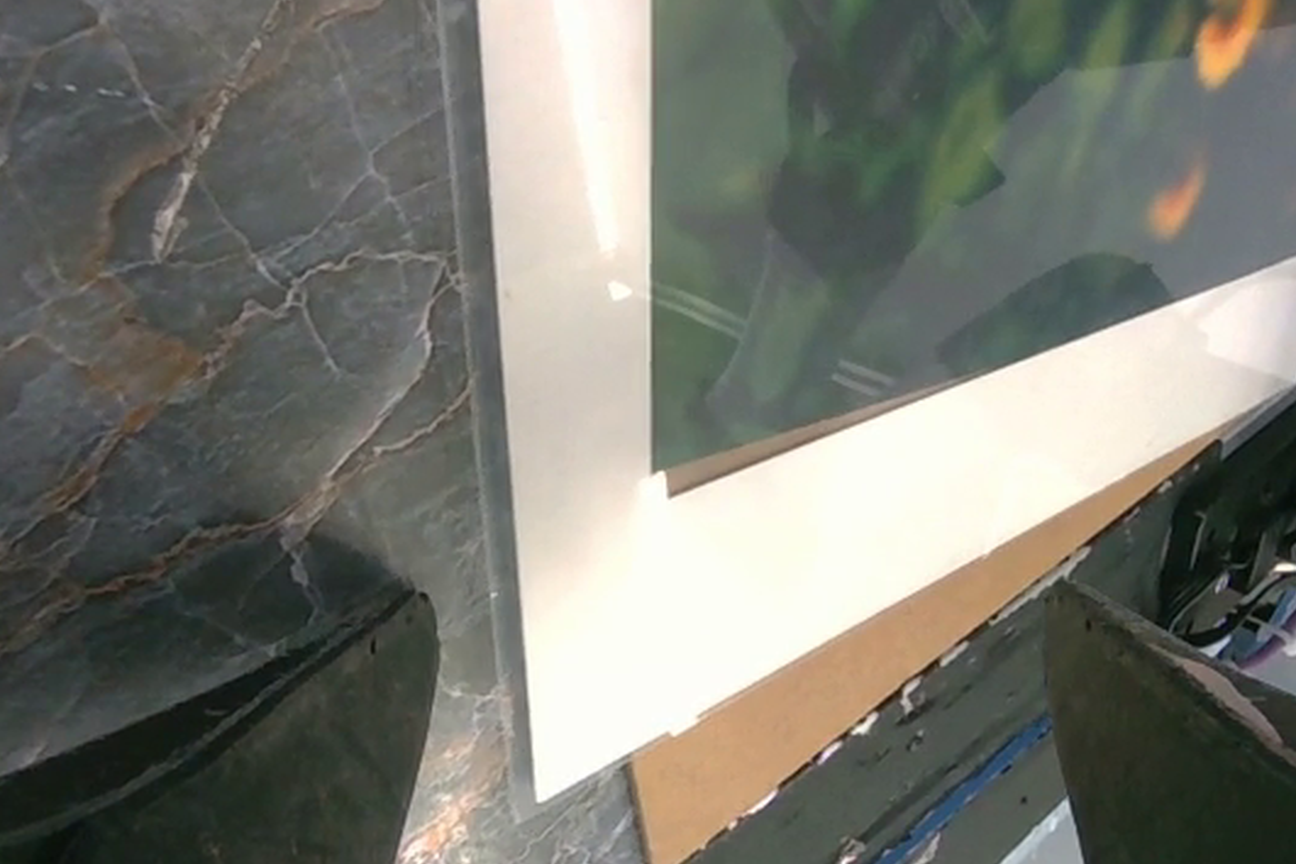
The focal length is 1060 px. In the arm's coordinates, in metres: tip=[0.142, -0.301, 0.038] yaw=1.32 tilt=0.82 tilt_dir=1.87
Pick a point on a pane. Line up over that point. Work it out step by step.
Pane: at (999, 89)
Where the gripper would land: (604, 531)
Gap right in the picture ≈ 0.090 m
Gap up in the picture ≈ 0.059 m
Picture right, in the arm's axes = (cos(yaw), sin(yaw)) = (cos(1.32), sin(1.32)) = (0.248, 0.969)
Picture up, in the arm's axes = (-sin(yaw), cos(yaw)) = (-0.969, 0.248)
Move = gap right × picture right + gap up × picture up = 0.090 × (0.248, 0.969) + 0.059 × (-0.969, 0.248) = (-0.035, 0.102) m
New position = tip + move = (0.142, -0.301) + (-0.035, 0.102) = (0.107, -0.199) m
Length of the move = √((-0.035)² + 0.102²) = 0.108 m
Lined up before moving (within 0.02 m)? 0.108 ≥ 0.02, so no
